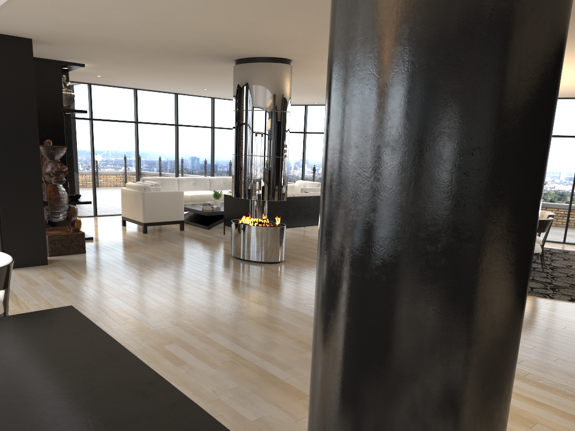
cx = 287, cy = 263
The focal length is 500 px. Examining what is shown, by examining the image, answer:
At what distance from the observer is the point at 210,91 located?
10768 millimetres

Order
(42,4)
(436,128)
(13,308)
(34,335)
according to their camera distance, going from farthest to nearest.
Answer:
(13,308) > (42,4) > (436,128) > (34,335)

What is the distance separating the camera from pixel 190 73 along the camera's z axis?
8164 millimetres

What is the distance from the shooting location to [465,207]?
70.3 inches

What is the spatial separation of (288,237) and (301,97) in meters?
3.84

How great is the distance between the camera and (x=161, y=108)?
11.3 meters

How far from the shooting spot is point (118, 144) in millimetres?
10791

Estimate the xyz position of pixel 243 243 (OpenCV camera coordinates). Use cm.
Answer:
(-63, -27, 704)

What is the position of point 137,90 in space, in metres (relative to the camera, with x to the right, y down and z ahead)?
(-3.27, -3.78, 10.83)

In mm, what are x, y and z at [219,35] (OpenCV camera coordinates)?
(-713, -2404, 5226)

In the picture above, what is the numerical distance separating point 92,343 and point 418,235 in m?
1.16

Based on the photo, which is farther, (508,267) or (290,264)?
(290,264)

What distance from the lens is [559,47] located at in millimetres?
1761

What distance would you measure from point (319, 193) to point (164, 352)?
620cm

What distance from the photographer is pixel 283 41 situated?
17.7ft

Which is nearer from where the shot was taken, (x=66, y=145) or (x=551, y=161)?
(x=66, y=145)

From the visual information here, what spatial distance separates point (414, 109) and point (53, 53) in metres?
6.64

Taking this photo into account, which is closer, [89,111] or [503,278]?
[503,278]

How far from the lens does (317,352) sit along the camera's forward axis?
2154mm

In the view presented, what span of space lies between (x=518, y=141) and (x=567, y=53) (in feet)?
15.3

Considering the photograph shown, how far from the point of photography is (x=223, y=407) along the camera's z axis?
10.2 feet

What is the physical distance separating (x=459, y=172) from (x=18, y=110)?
5.80 metres

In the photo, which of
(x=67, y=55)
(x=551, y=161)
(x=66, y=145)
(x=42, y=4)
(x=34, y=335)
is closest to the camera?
(x=34, y=335)
